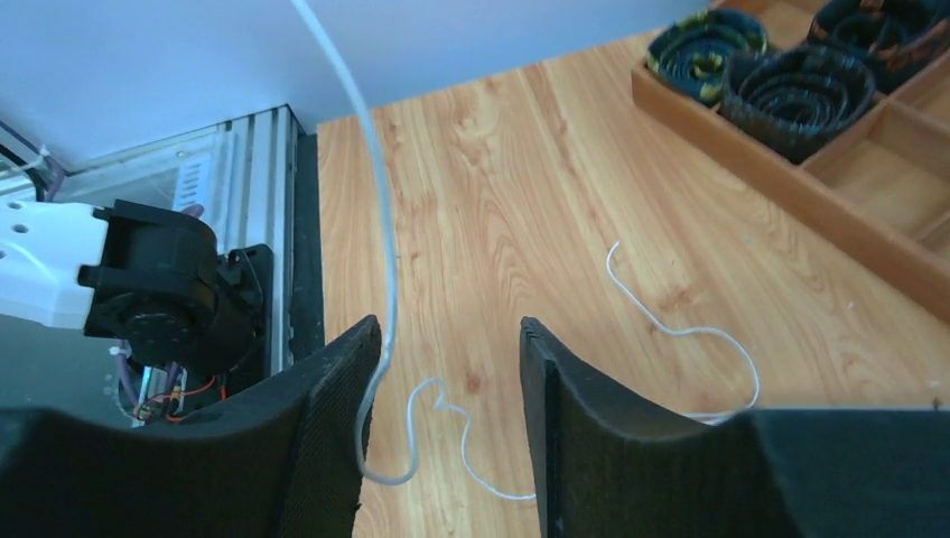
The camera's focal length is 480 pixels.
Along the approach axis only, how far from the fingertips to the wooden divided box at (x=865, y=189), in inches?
8.2
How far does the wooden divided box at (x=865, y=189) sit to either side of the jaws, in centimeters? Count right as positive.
+31.5
